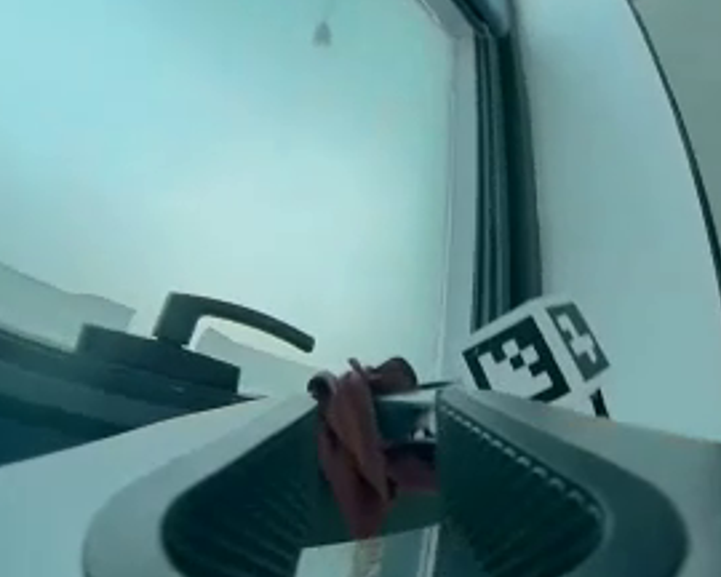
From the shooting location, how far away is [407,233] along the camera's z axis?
54.5 centimetres

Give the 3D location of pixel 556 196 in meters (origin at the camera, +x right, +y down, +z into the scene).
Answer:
(0.318, -0.140, 0.600)

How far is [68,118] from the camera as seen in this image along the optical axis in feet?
0.81

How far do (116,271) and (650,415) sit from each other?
22.97 inches

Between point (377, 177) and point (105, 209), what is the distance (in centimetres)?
33.3

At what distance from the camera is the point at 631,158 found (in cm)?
52.4

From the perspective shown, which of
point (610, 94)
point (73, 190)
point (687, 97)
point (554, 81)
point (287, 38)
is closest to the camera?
point (73, 190)

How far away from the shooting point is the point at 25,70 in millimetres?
221

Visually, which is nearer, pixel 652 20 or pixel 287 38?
pixel 287 38

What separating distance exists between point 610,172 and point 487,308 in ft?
0.96

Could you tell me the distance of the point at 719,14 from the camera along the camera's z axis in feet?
1.45

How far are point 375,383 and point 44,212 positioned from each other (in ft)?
0.90

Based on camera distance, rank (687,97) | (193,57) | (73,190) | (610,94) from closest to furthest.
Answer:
(73,190), (193,57), (687,97), (610,94)

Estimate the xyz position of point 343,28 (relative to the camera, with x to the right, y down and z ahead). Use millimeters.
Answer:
(-26, -358, 483)

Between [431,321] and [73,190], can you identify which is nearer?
[73,190]

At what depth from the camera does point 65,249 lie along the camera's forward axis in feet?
0.82

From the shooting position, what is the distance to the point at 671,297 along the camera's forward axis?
0.45 meters

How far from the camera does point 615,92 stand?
1.832 feet

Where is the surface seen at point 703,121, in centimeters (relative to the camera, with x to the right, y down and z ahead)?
(51.4, -22.3, 45.4)

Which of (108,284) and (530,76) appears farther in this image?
(530,76)

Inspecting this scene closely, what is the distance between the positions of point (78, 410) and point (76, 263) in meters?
0.12

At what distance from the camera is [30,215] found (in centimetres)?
23.3

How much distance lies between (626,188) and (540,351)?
0.45 m
